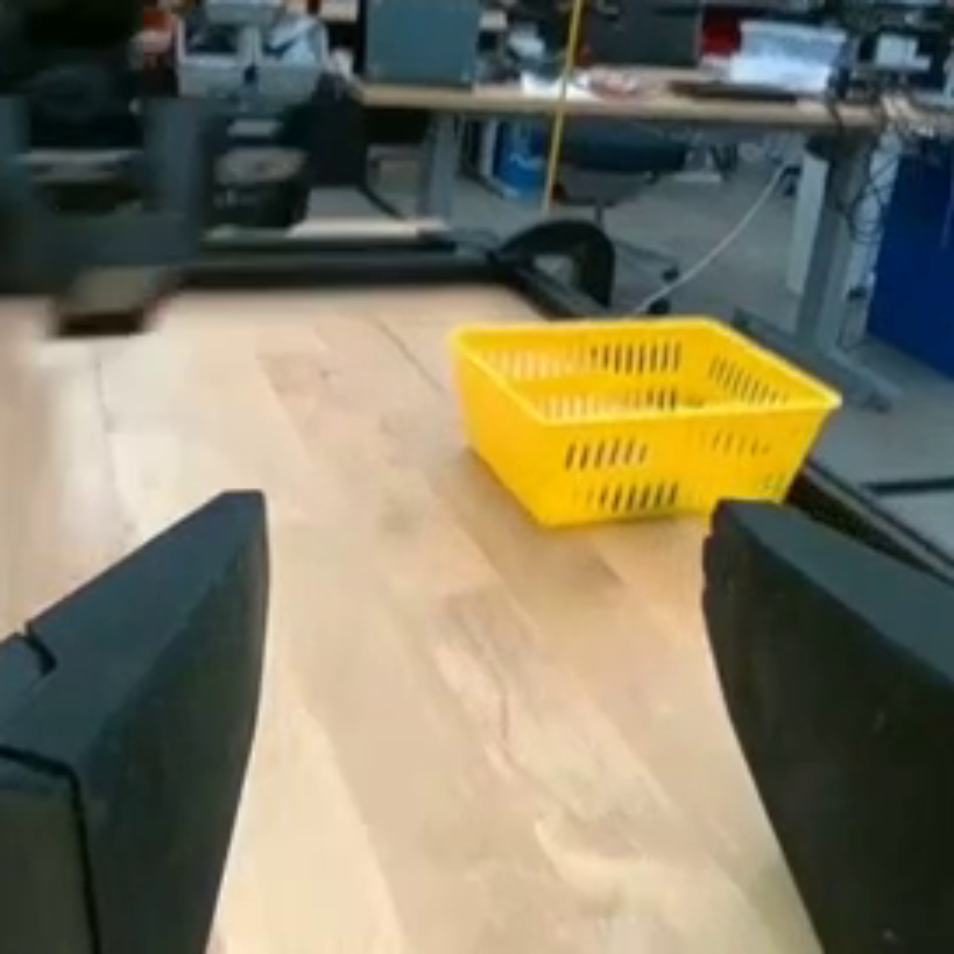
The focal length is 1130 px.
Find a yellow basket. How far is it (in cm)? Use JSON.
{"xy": [641, 421], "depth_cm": 46.9}
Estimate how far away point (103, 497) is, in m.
0.49
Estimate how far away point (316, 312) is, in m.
0.73
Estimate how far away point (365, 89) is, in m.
2.31
